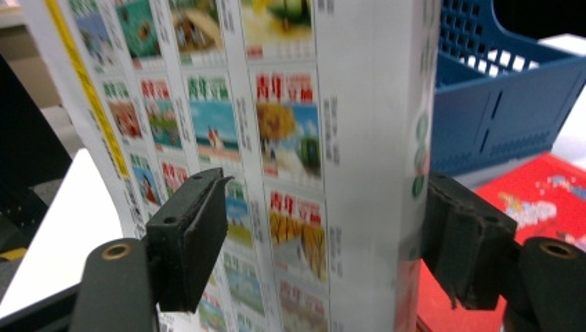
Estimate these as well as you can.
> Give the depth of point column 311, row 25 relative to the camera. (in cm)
8.0 cm.
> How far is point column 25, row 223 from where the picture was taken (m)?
1.204 m.
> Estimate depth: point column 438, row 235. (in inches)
3.1 in.
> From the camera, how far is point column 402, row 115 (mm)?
74 mm.
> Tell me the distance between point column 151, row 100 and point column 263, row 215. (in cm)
7.7 cm.
